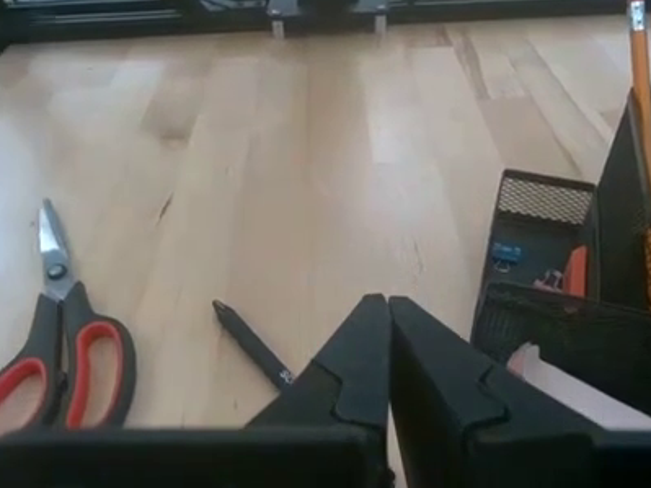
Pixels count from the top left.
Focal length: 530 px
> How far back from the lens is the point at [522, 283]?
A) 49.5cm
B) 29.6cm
B
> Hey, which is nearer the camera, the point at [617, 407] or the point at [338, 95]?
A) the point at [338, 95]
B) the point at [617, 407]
B
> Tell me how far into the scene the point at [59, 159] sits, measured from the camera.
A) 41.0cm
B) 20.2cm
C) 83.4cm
A
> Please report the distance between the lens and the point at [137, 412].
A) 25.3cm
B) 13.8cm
A
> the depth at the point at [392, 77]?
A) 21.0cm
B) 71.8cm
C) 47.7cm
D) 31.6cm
C
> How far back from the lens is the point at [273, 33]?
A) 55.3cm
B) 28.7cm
A
